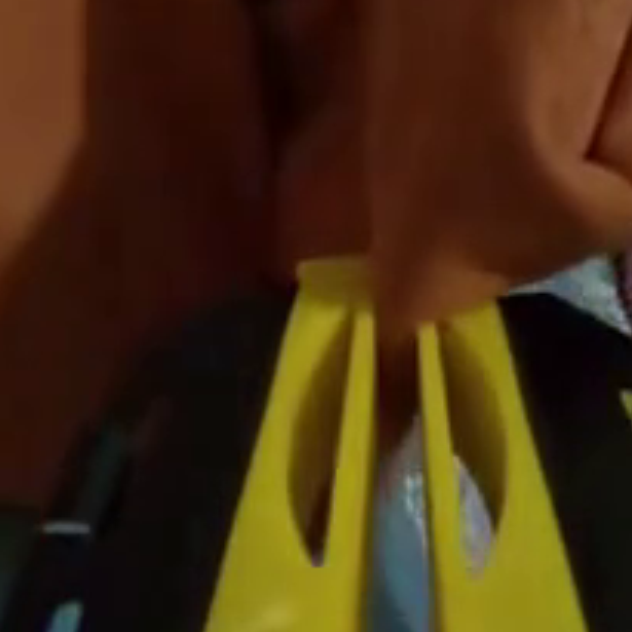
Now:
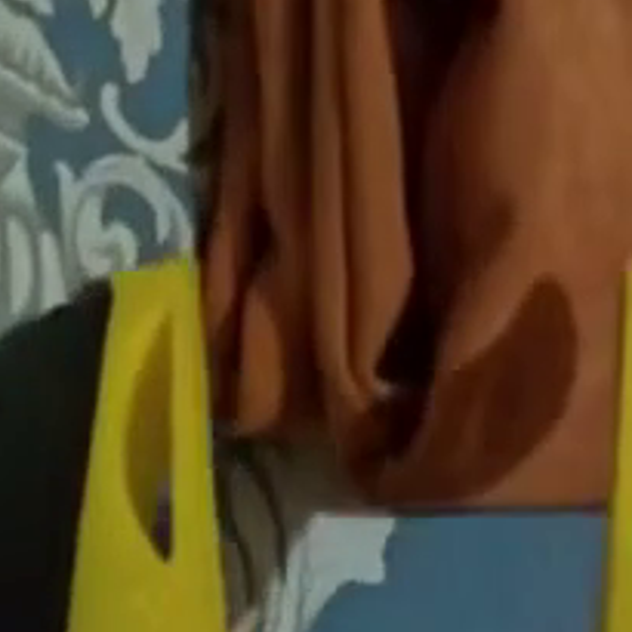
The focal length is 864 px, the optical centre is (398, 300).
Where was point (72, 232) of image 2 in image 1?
out of view
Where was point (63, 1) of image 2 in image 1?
out of view
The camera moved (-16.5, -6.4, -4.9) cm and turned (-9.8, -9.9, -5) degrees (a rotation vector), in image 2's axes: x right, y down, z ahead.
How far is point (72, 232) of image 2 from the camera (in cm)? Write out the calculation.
In image 1: out of view, so can't triangulate
Estimated depth ≈ 20.0 cm
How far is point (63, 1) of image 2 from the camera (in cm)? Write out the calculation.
In image 1: out of view, so can't triangulate
Estimated depth ≈ 20.5 cm
